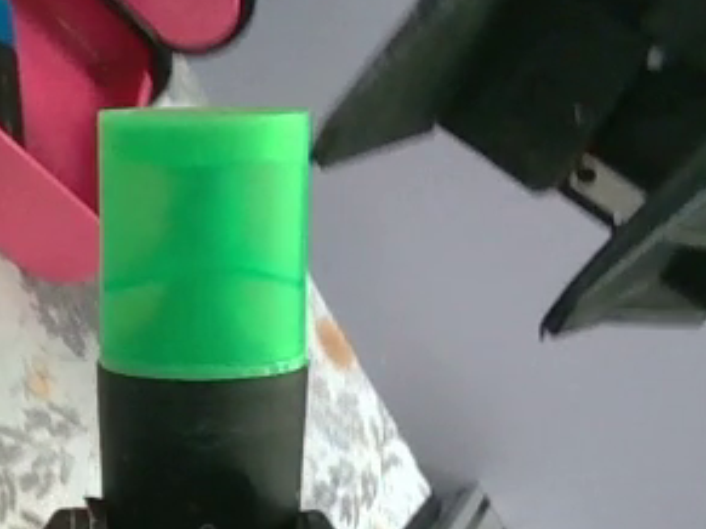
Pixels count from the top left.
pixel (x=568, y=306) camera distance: 9.2 in
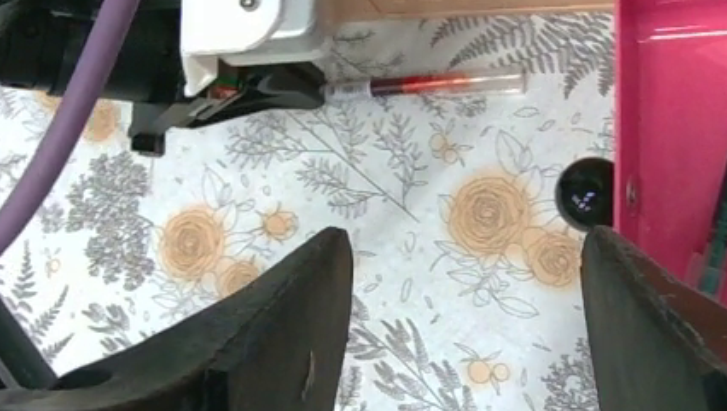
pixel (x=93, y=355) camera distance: 17.6 in
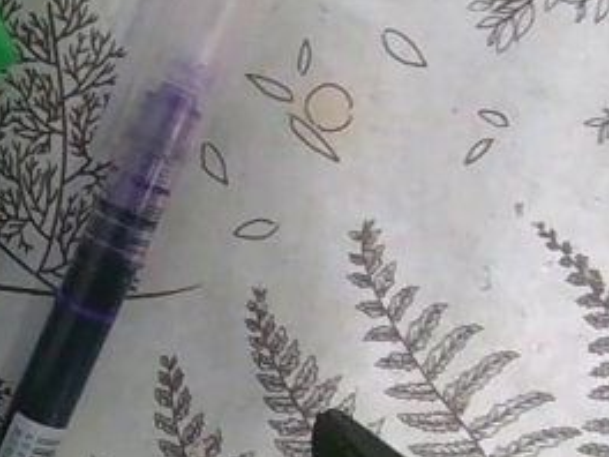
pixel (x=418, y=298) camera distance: 6.4 in
